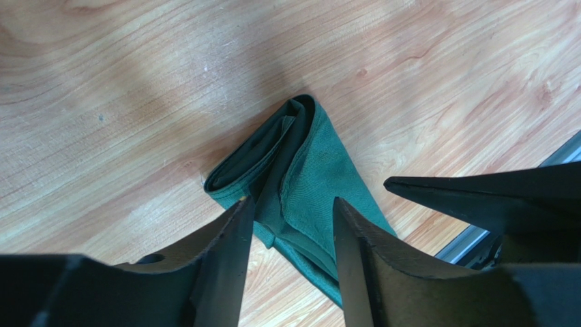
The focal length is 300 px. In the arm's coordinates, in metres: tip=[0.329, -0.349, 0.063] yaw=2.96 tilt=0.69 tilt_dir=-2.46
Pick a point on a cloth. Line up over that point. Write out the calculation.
Cloth: pixel (289, 168)
Spot straight below the gripper: (270, 181)
Offset right in the picture ≈ 0.013 m
Offset up in the picture ≈ 0.005 m
Picture right, in the arm's axes = (cos(yaw), sin(yaw)) = (cos(2.96), sin(2.96)) = (-0.984, 0.181)
Picture up, in the arm's axes = (-sin(yaw), cos(yaw)) = (-0.181, -0.984)
Move = offset right · picture right + offset up · picture up = 0.013 · (-0.984, 0.181) + 0.005 · (-0.181, -0.984) = (-0.014, -0.003) m
Goal = tip + move = (0.329, -0.349) + (-0.014, -0.003) = (0.315, -0.352) m
Distance to move = √((-0.014)² + (-0.003)²) = 0.014 m
Lined up to begin with (within 0.02 m)? 0.014 < 0.02, so yes
